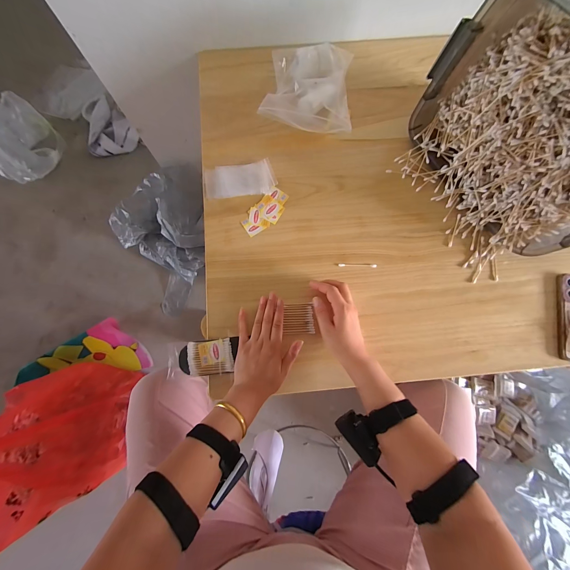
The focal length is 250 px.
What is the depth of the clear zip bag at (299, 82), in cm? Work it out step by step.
Edge pixels: (257, 110), (348, 110)
Physical size ≈ 19.6 cm
Size in the image = 348 - 257 = 91 px
Depth = focal length × physical size / size in the image = 250 × 19.6 / 91 = 53.8 cm
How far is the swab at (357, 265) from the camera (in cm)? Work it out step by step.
Edge pixels: (337, 264), (377, 266)
Physical size ≈ 7.7 cm
Size in the image = √((377 - 337)² + (266 - 264)²) = 40 px
Depth = focal length × physical size / size in the image = 250 × 7.7 / 40 = 48.1 cm
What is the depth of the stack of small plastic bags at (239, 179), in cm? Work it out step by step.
Edge pixels: (204, 186), (274, 175)
Physical size ≈ 14.7 cm
Size in the image = √((274 - 204)² + (186 - 175)²) = 71 px
Depth = focal length × physical size / size in the image = 250 × 14.7 / 71 = 51.8 cm
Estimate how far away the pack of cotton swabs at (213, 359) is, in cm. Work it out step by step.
Edge pixels: (187, 360), (233, 354)
Physical size ≈ 8.2 cm
Size in the image = √((233 - 187)² + (360 - 354)²) = 46 px
Depth = focal length × physical size / size in the image = 250 × 8.2 / 46 = 44.6 cm
